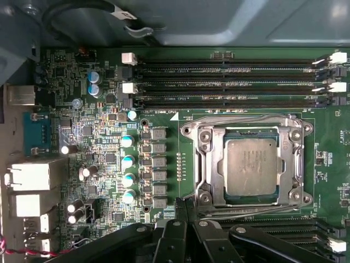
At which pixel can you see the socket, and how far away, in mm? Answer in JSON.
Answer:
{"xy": [203, 164], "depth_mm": 164}

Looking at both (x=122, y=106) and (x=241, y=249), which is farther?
(x=122, y=106)

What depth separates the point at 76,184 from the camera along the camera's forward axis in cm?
16.7

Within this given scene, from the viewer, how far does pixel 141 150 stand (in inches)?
6.59

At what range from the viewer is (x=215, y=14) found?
0.131 m

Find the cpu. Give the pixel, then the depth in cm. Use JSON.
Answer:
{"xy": [251, 167], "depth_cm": 16.3}

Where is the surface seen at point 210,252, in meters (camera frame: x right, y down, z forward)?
(0.015, 0.047, 0.086)

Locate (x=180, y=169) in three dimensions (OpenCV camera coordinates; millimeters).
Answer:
(5, 26, 169)

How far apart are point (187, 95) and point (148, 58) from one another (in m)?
0.041

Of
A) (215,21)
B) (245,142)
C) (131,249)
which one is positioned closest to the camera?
(131,249)

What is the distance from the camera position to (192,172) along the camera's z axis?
170mm

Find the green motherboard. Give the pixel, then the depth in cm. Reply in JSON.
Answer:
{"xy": [104, 137], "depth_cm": 16.6}

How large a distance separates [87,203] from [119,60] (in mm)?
109

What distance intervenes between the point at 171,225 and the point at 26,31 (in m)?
0.127

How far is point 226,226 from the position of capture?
167mm

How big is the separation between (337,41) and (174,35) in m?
0.124

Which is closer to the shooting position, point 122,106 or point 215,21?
point 215,21

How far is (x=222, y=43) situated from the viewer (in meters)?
0.165

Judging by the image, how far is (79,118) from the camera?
16.5 centimetres

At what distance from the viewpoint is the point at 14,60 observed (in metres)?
0.111
